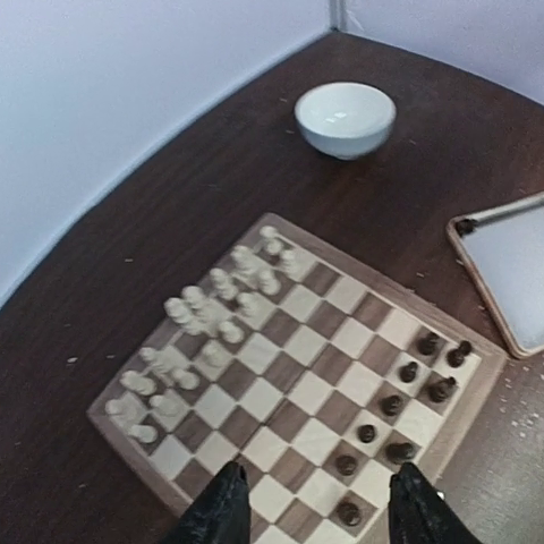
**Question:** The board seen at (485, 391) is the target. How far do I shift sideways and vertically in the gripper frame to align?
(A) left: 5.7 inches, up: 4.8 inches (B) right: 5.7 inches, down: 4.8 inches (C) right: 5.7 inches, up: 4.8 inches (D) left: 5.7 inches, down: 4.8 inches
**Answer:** B

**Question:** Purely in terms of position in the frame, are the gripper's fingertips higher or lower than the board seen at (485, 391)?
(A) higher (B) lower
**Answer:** B

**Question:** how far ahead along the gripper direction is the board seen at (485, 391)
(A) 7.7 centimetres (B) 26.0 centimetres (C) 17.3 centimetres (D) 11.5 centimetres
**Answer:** C

